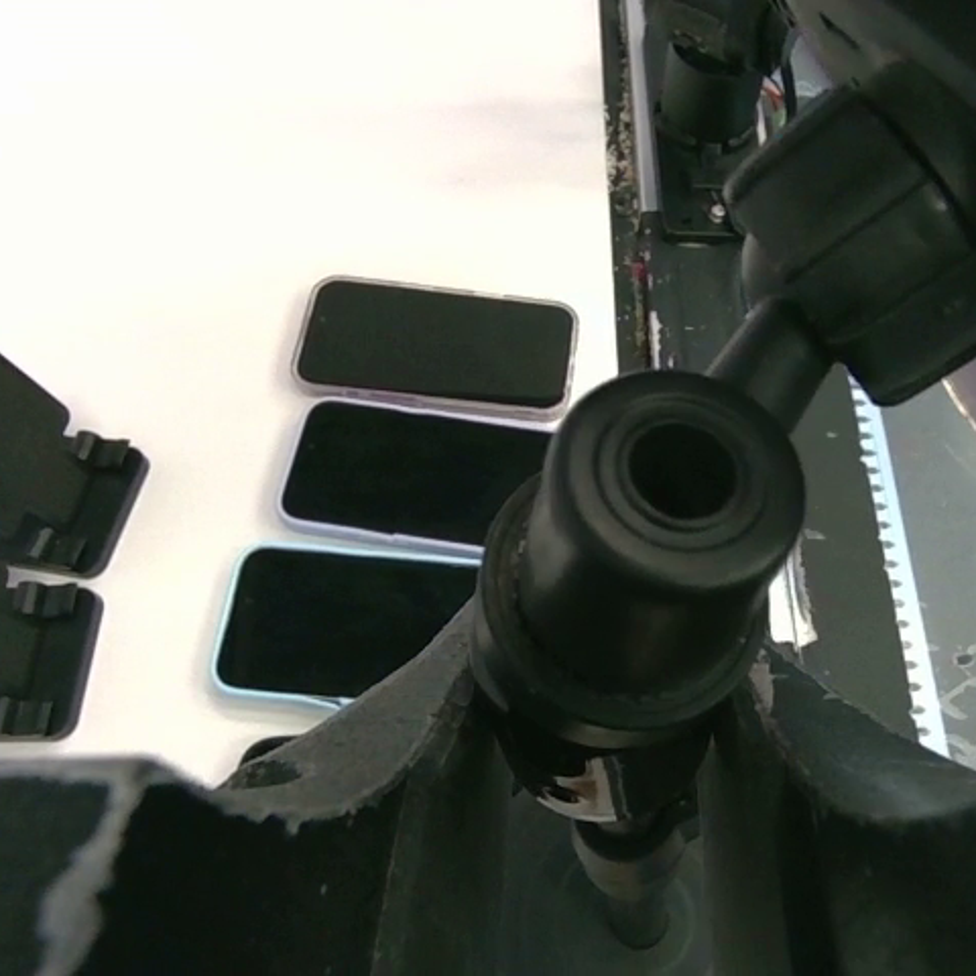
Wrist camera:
Operator: What would a ruler say the phone @ column 409, row 340 is, lengthwise? Report lengths in metres. Reply in plain English.
Robot: I'd guess 0.148m.
Operator: Using depth, how far is the small black stand @ column 19, row 489 from the phone @ column 409, row 340? Report lengths in metres. Reply in plain English.
Robot: About 0.198m, straight-line.
Operator: Which is farther away in this picture, the small black stand @ column 19, row 489 or the phone @ column 409, row 340? Reply in plain English.
Robot: That's the phone.
